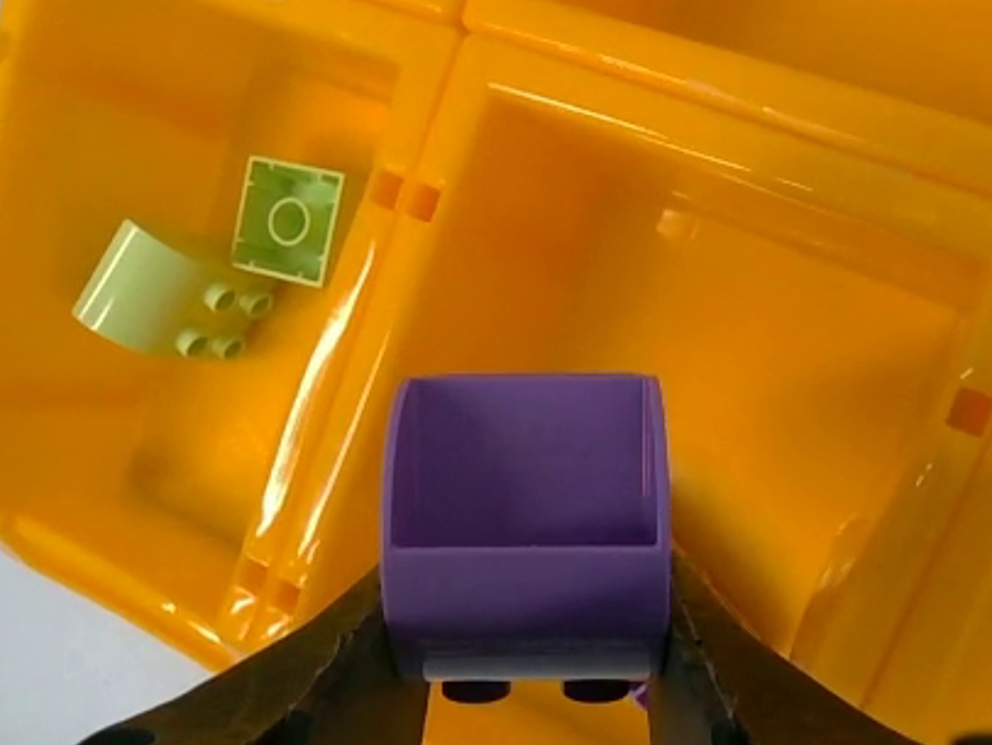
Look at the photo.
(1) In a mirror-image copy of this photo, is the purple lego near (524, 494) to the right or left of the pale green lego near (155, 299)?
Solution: left
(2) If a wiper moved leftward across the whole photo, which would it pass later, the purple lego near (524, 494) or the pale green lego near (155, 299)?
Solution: the pale green lego
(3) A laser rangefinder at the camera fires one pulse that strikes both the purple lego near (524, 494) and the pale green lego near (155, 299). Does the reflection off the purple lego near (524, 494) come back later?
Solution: no
